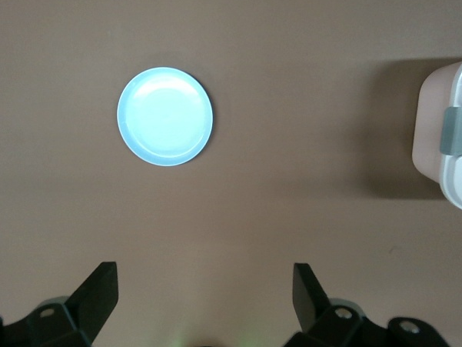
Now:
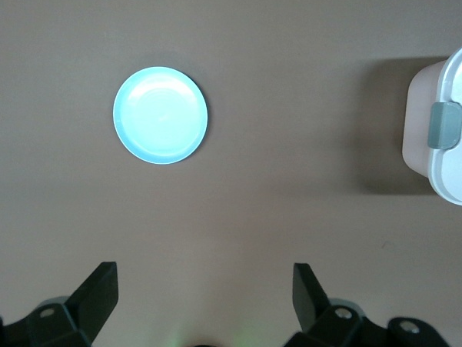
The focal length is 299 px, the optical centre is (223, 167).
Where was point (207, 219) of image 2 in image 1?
[211, 221]
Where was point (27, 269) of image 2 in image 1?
[32, 268]
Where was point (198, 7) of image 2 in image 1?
[204, 6]
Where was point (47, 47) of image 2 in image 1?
[51, 46]
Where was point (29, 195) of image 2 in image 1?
[34, 194]
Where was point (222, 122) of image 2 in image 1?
[228, 124]
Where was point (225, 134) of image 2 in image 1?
[231, 135]
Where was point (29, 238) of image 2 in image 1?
[34, 237]
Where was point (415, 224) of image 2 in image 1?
[424, 228]
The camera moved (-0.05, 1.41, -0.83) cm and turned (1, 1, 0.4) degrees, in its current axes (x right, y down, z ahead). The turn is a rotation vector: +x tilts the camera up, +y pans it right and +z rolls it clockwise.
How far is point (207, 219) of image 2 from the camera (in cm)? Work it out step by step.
In image 1: (211, 221)
Lens distortion: small
Corrected for the turn = (211, 221) rotated by (-1, -1, -0.4) degrees = (206, 227)
Shift in y = 227 - 219 = 8 px, too small to triangulate
Depth by eye ≈ 62.7 cm
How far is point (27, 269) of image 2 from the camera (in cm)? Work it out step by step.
In image 1: (32, 268)
Lens distortion: small
Corrected for the turn = (32, 268) rotated by (-1, -1, -0.4) degrees = (24, 276)
Shift in y = 276 - 269 = 7 px, too small to triangulate
Depth by eye ≈ 68.2 cm
